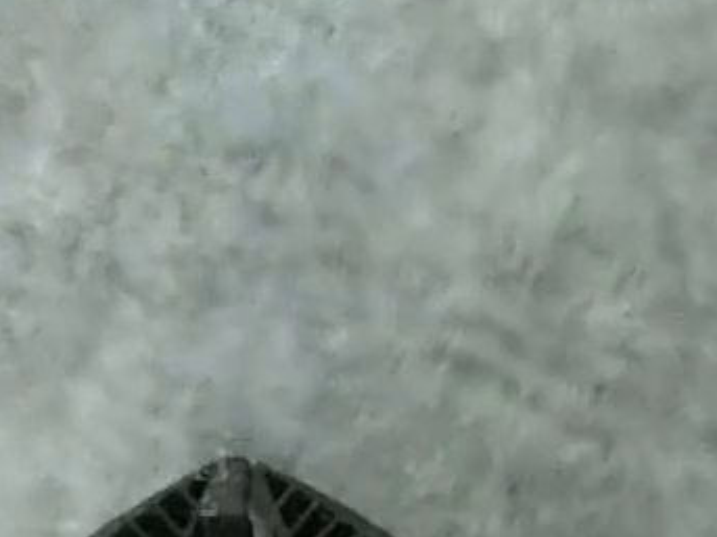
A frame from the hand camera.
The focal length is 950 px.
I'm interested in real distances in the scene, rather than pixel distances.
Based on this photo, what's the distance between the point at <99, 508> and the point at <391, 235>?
Close to 2.0 in.
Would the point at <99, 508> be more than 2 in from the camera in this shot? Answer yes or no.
yes
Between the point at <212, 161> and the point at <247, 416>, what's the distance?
Estimated: 1.3 in.
